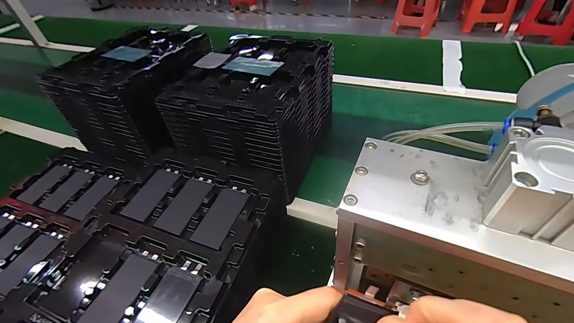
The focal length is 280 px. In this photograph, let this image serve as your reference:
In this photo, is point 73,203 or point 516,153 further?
point 73,203

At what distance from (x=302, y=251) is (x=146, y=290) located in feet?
0.74

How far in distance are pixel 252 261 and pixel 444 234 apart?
23.2cm

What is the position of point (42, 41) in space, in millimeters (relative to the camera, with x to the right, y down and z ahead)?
(-1046, -515, 1188)

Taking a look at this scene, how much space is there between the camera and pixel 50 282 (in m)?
0.32

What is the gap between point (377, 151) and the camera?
227 mm

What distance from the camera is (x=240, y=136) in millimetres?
416

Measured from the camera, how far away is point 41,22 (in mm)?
1217

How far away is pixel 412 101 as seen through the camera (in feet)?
2.19

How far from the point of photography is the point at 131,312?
0.29 metres

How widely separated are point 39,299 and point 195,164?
23.5 centimetres

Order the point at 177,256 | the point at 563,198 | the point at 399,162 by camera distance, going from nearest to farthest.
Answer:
the point at 563,198, the point at 399,162, the point at 177,256

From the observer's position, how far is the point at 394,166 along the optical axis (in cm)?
21.6

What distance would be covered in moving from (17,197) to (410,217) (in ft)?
2.07

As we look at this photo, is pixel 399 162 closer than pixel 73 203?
Yes

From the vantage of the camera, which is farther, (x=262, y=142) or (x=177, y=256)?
(x=262, y=142)

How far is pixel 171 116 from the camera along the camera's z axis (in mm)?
455

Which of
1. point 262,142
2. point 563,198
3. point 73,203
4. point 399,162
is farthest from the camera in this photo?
point 73,203

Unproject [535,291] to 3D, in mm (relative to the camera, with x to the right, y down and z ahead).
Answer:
(154, 80, 172)

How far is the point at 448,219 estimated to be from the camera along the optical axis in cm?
18.0

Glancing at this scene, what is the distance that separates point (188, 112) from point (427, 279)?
380mm

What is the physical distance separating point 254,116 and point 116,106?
27.1 cm

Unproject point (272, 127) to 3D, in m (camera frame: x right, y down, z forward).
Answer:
(-0.020, -0.047, 0.383)
